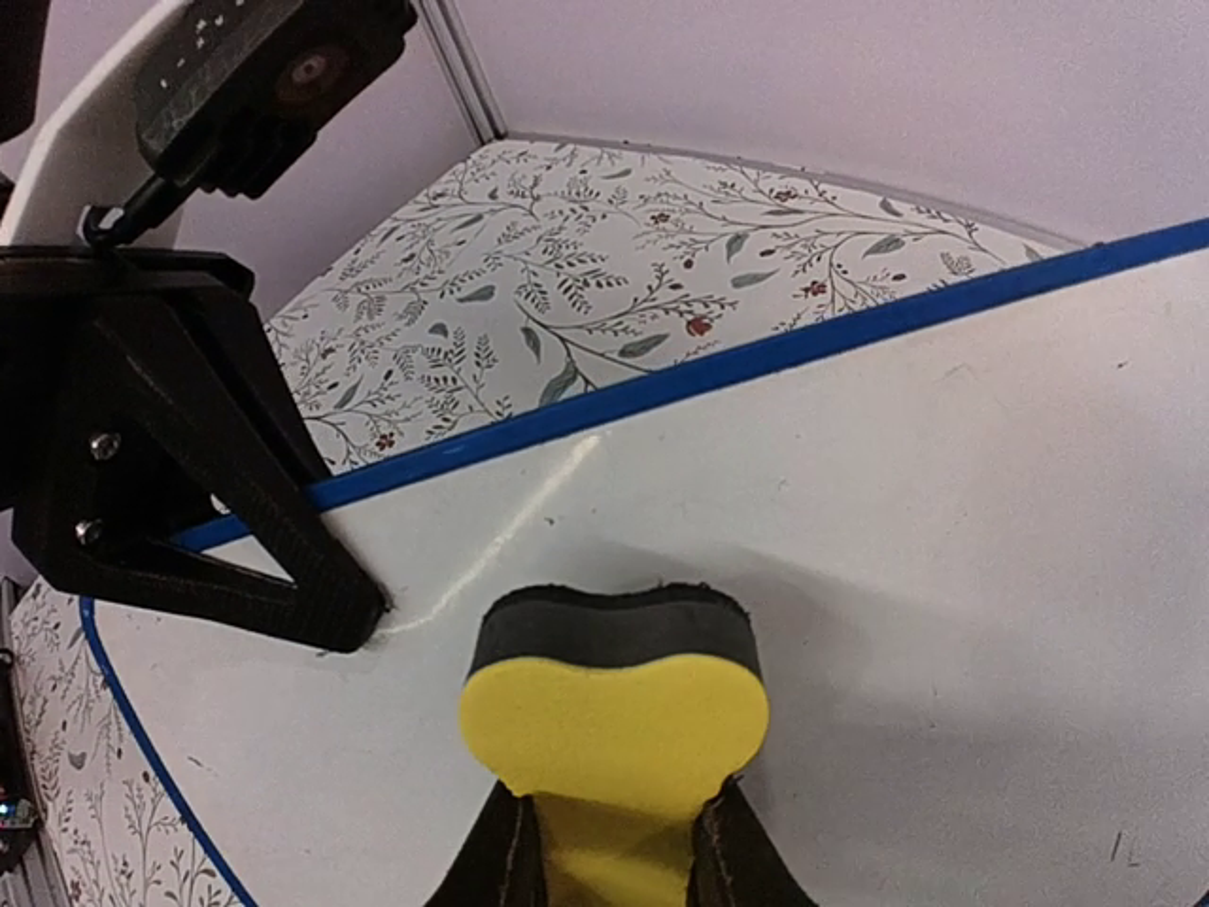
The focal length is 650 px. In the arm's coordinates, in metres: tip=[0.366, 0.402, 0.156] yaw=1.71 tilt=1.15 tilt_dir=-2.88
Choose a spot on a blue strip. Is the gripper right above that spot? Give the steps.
Blue strip: at (229, 870)
Going straight down, the gripper lands at: (616, 781)
Offset right in the image ≈ -0.130 m
Offset up in the image ≈ -0.023 m
Image right, in the arm's axes = (cos(yaw), sin(yaw)) = (cos(1.71), sin(1.71)) = (-0.139, 0.990)
Image up, in the arm's axes = (-sin(yaw), cos(yaw)) = (-0.990, -0.139)
Move = offset right * image right + offset up * image up = -0.130 * (-0.139, 0.990) + (-0.023) * (-0.990, -0.139) = (0.041, -0.126) m
Goal = tip + move = (0.366, 0.402) + (0.041, -0.126) = (0.407, 0.276) m
Distance to move = sqrt(0.041^2 + (-0.126)^2) = 0.133 m
Lined up (within 0.02 m)? 0.133 >= 0.02, so no
